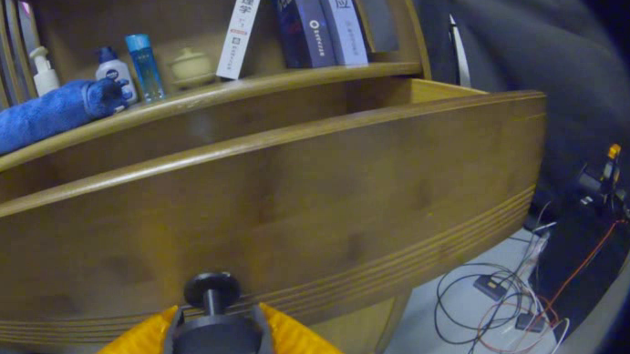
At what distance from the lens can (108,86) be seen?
0.933 feet

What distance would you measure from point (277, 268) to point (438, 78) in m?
1.00

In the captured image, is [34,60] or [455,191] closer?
[455,191]

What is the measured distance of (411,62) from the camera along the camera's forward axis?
320 millimetres

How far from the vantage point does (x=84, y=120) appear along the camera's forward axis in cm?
24.6

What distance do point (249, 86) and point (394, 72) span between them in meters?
0.16

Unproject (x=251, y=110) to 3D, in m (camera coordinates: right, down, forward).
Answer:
(-0.088, -0.112, 0.418)

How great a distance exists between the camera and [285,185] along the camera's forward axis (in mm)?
133

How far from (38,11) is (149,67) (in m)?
0.34

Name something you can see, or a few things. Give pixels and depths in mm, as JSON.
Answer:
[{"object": "blue towel", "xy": [46, 112], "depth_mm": 216}, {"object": "countertop", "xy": [270, 81], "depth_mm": 256}, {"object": "drawer", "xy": [216, 215], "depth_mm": 126}]

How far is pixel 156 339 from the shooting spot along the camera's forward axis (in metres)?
0.09

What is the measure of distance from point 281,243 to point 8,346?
24.0 centimetres

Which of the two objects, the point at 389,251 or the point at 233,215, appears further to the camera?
the point at 389,251

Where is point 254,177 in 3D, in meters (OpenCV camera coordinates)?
(-0.026, 0.000, 0.126)

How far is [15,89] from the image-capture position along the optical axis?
0.870 feet

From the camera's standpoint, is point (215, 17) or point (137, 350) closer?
point (137, 350)

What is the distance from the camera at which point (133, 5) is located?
1.358ft

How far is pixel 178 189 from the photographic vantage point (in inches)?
4.50
